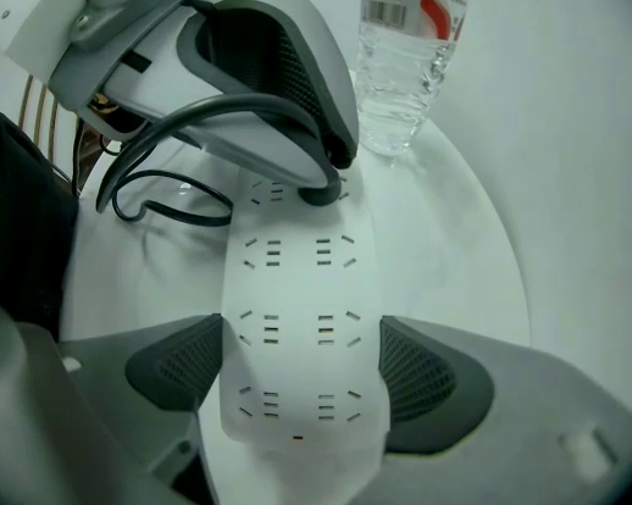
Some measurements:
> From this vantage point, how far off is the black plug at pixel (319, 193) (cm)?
That's 9.5 cm.
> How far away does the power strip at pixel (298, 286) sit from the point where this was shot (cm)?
Looks like 9.7 cm.
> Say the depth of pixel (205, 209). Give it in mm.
Somewhere near 151 mm.
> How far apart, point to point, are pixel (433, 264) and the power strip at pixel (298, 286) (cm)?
About 10.7 cm apart.
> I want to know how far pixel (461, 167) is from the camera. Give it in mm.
Maybe 152 mm.
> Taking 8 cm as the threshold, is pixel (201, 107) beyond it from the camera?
No.
